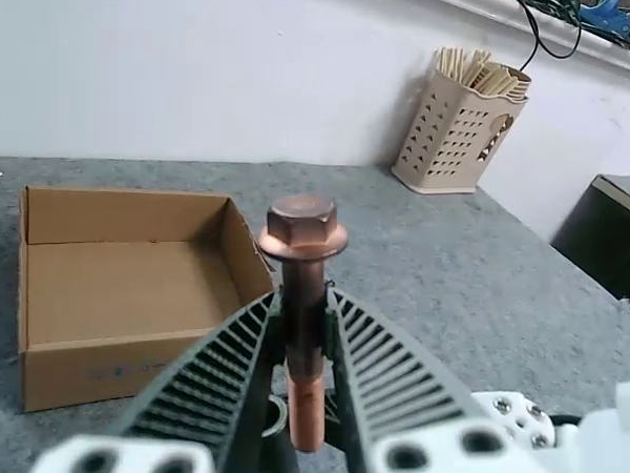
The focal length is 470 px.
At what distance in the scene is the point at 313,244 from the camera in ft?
0.363

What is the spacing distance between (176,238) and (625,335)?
1.756 feet

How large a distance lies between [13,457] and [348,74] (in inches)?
19.37

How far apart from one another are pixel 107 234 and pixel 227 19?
0.239 meters

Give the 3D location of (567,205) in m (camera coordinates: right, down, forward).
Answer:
(0.525, -0.064, 0.984)

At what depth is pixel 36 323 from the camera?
1.004ft

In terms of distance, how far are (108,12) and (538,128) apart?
0.650 metres

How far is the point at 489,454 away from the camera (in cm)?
7.4

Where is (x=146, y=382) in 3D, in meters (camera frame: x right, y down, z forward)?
(-0.100, 0.087, 0.286)

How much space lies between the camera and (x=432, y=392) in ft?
0.281

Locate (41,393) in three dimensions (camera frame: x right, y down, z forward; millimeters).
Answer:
(-146, 84, 256)

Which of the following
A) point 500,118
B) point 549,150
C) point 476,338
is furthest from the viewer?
point 549,150

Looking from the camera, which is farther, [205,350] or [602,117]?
[602,117]

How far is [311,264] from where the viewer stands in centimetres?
11.3

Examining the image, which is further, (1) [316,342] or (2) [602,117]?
(2) [602,117]

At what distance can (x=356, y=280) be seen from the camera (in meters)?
0.472

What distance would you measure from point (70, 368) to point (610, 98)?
0.897 metres

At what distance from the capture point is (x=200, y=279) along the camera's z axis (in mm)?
391

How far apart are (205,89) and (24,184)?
193 millimetres

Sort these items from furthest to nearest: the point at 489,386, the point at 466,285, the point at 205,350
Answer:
the point at 466,285, the point at 489,386, the point at 205,350

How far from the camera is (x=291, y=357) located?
12.3cm

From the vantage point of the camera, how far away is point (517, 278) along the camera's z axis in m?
0.599
